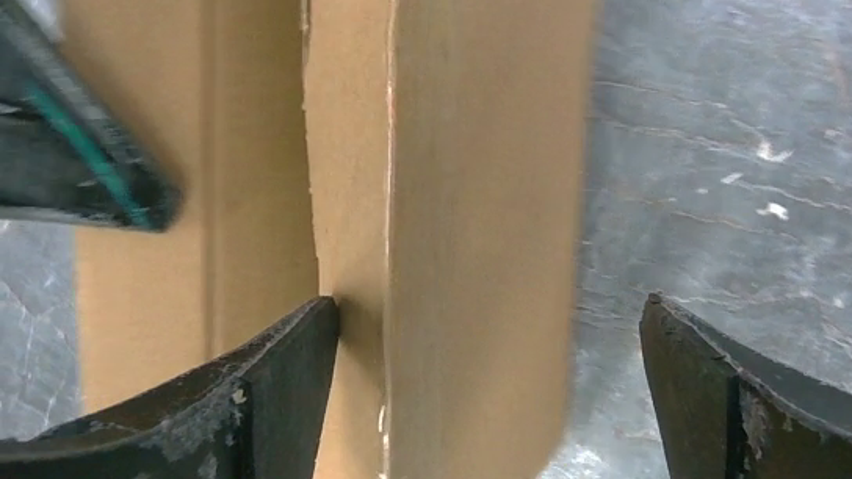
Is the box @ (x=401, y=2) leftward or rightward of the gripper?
left

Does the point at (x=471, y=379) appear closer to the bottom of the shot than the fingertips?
yes

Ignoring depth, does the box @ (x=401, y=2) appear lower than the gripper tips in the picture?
no

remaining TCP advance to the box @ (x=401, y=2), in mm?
44

